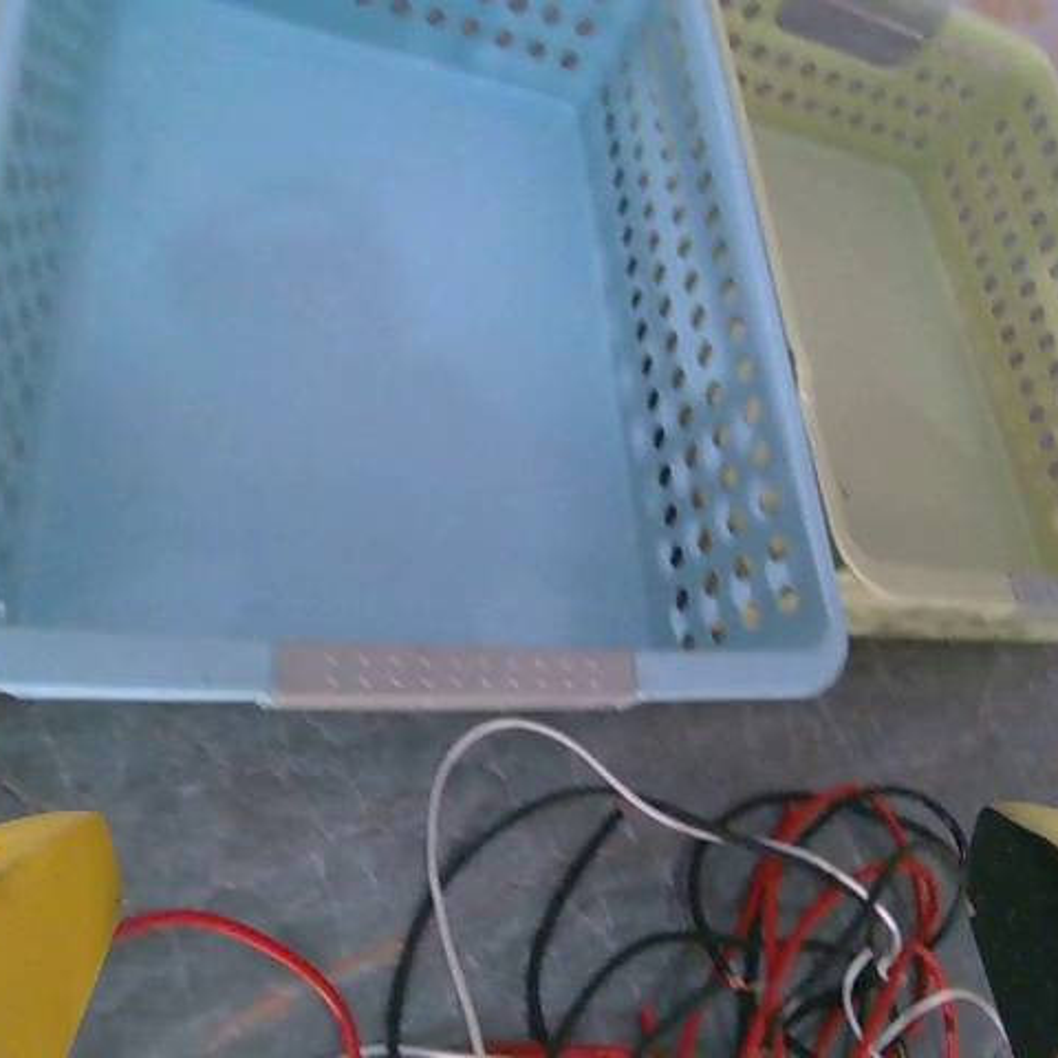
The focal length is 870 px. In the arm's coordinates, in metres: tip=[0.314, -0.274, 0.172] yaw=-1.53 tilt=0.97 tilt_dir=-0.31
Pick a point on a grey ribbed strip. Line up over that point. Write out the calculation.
Grey ribbed strip: pixel (457, 673)
Spot straight below the gripper: (276, 901)
Offset right in the picture ≈ 0.018 m
Offset up in the picture ≈ 0.041 m
Picture right, in the arm's axes = (cos(yaw), sin(yaw)) = (cos(-1.53), sin(-1.53)) = (0.041, -0.999)
Picture up, in the arm's axes = (-sin(yaw), cos(yaw)) = (0.999, 0.041)
Move = offset right × picture right + offset up × picture up = 0.018 × (0.041, -0.999) + 0.041 × (0.999, 0.041) = (0.042, -0.016) m
Goal = tip + move = (0.314, -0.274) + (0.042, -0.016) = (0.356, -0.290) m
Length of the move = √(0.042² + (-0.016)²) = 0.045 m
Already lined up (within 0.02 m)? 0.045 ≥ 0.02, so no
